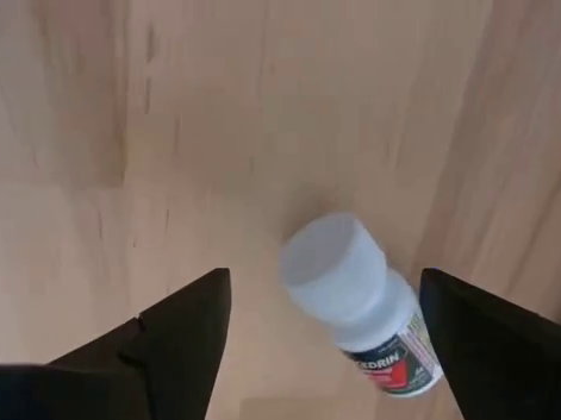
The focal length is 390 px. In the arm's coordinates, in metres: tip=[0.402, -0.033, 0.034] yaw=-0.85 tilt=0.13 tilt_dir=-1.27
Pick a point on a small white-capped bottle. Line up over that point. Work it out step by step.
Small white-capped bottle: pixel (356, 301)
Going straight down, the gripper lands at: (315, 245)
Gap right in the image ≈ 0.012 m
Gap up in the image ≈ -0.015 m
Image right, in the arm's axes = (cos(yaw), sin(yaw)) = (cos(-0.85), sin(-0.85)) = (0.660, -0.751)
Image up, in the arm's axes = (-sin(yaw), cos(yaw)) = (0.751, 0.660)
Move = gap right · image right + gap up · image up = 0.012 · (0.660, -0.751) + (-0.015) · (0.751, 0.660) = (-0.003, -0.019) m
Target = tip + move = (0.402, -0.033) + (-0.003, -0.019) = (0.399, -0.052) m
Distance to move = √((-0.003)² + (-0.019)²) = 0.019 m
Lined up before moving (within 0.02 m)? 0.019 < 0.02, so yes
